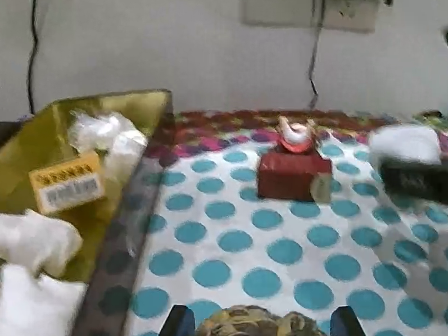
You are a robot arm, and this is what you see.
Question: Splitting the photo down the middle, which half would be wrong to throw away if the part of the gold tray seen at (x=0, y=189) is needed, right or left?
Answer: Left

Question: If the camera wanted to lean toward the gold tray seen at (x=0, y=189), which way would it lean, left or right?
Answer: Left

